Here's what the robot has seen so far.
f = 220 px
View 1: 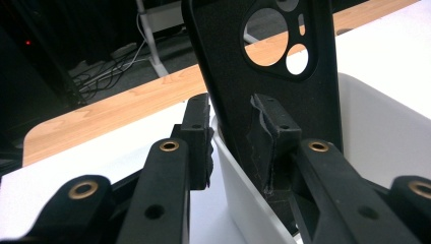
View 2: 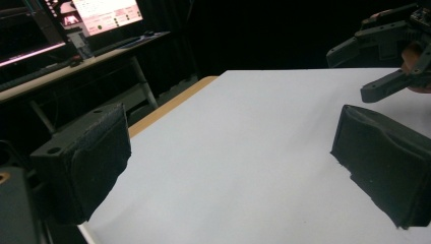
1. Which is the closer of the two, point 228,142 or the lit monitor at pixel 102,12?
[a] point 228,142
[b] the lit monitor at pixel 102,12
a
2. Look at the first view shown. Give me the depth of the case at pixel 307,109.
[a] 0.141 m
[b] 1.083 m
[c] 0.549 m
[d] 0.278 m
a
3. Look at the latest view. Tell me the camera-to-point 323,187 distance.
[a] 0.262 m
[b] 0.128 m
a
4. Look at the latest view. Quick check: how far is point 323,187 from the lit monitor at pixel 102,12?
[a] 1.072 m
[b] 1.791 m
b
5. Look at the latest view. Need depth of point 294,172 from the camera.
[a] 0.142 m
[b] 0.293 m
b
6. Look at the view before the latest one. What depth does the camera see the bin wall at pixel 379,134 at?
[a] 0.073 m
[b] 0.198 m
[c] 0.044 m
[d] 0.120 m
d
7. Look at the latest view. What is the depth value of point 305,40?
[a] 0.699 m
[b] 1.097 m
b
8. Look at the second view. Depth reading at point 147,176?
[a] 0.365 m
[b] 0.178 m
a
